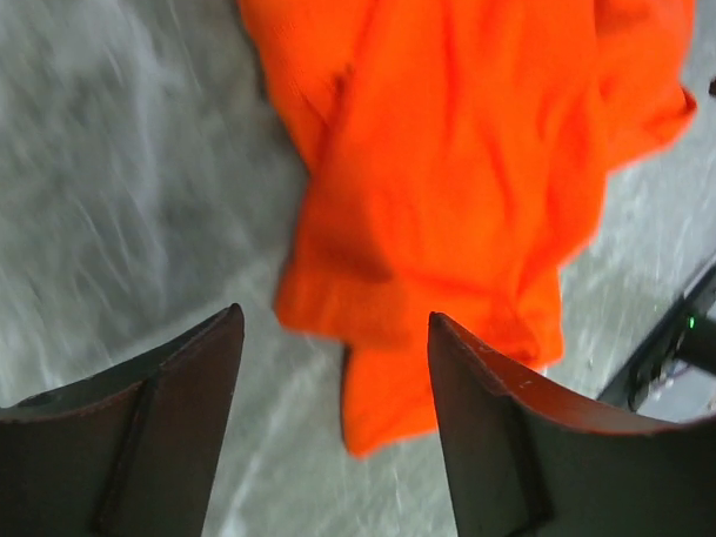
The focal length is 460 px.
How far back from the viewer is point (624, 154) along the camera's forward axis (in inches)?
10.32

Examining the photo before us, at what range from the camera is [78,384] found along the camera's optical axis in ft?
0.275

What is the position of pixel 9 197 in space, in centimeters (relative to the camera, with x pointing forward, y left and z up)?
(11.4, 8.8, 1.8)

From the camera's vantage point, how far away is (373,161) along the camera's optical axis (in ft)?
0.527

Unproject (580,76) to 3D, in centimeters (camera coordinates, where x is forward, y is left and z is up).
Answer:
(18.4, -8.9, 7.7)

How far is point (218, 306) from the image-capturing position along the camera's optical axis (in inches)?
6.36

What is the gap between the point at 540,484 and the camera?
0.061m

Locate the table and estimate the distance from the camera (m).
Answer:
(260, 388), 0.187 m

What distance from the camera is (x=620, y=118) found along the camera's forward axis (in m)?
0.216

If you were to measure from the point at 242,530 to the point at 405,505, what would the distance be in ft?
0.416

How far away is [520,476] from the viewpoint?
2.67 inches

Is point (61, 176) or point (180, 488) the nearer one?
point (180, 488)

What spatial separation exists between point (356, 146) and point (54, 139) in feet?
0.288

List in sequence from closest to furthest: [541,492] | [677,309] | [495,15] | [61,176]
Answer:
[541,492] < [61,176] < [495,15] < [677,309]

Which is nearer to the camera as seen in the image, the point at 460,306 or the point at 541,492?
the point at 541,492

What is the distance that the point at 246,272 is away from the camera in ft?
0.537

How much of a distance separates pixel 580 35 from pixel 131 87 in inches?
6.40

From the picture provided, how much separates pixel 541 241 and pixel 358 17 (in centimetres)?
13.2
